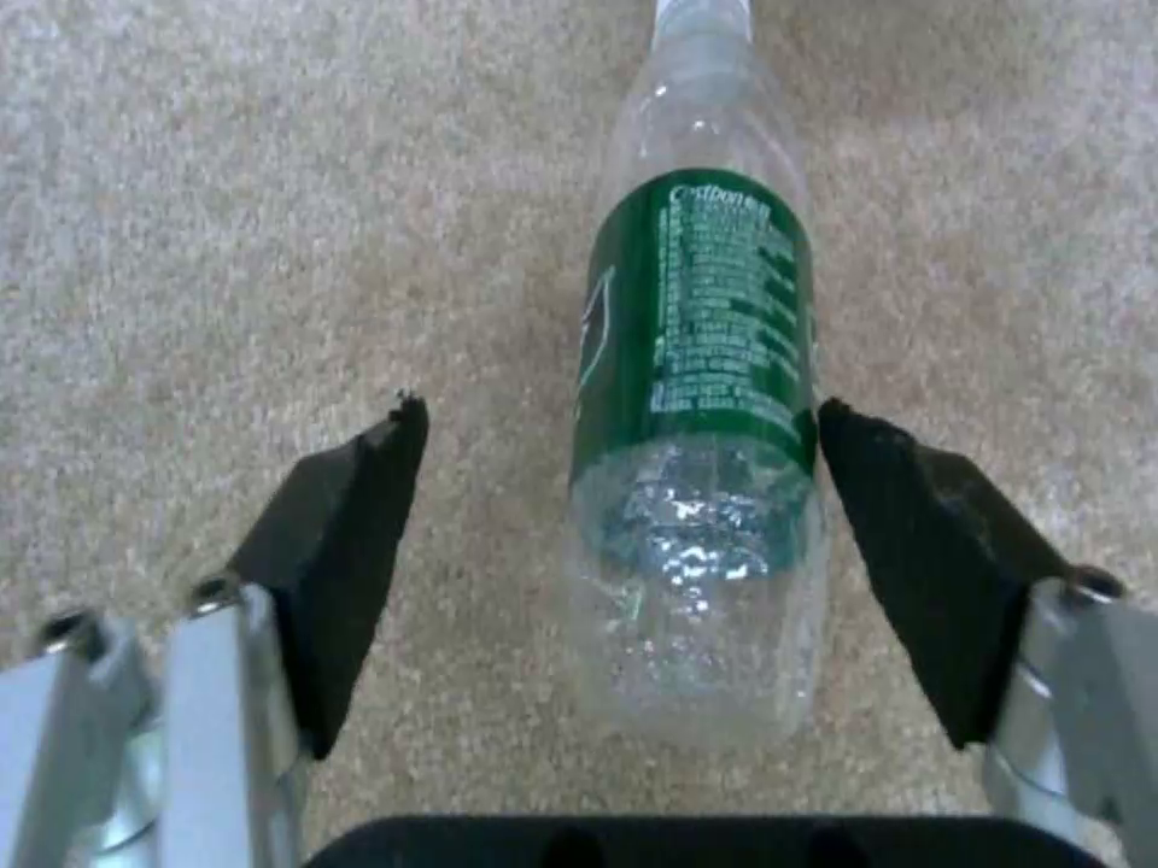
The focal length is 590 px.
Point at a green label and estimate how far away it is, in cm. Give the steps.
Pixel: (697, 311)
Endpoints: (583, 326), (811, 319)
Size in the image = sqrt((811 - 583)^2 + (326 - 319)^2) = 228 px
Physical size: about 5.5 cm
Depth = focal length * physical size / size in the image = 590 * 5.5 / 228 = 14.2 cm
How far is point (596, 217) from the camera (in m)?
0.209
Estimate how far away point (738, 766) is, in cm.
15.6
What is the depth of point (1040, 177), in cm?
23.0
